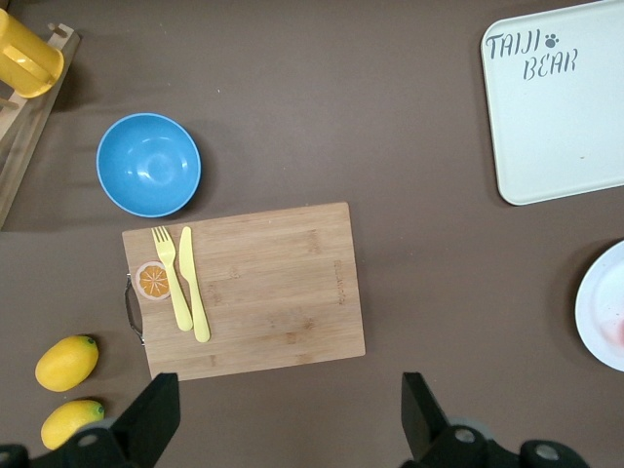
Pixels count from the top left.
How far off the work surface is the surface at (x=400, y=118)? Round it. 0 cm
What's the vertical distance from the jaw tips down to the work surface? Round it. 41 cm
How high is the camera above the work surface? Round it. 56 cm
